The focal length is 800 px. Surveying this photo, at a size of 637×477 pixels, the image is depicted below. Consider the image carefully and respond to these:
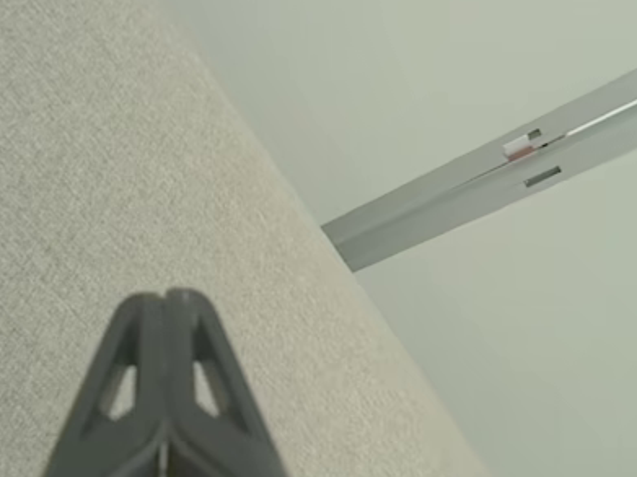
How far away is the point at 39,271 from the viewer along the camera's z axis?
0.782 feet

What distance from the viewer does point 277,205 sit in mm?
451

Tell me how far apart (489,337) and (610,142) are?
253 mm

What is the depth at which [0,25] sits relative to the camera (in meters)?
0.281

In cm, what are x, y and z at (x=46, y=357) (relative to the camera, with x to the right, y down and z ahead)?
(-8.0, 3.6, 22.5)

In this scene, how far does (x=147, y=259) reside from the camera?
296mm

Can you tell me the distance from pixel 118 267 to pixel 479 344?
0.741m

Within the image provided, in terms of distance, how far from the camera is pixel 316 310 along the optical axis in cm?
43.1

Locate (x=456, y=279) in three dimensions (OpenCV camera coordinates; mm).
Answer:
(146, 45, 919)

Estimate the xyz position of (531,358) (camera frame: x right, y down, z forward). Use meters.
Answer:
(0.237, 0.139, 0.971)

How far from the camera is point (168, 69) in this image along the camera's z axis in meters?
0.402

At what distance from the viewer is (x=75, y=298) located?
0.249 meters

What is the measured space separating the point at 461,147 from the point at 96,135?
57.8 centimetres

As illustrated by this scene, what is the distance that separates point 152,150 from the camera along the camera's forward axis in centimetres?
34.3

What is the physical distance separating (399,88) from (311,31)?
0.102m

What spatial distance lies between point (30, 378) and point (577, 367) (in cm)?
85.3

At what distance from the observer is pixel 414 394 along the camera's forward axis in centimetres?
52.5

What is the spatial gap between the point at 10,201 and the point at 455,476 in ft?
1.214
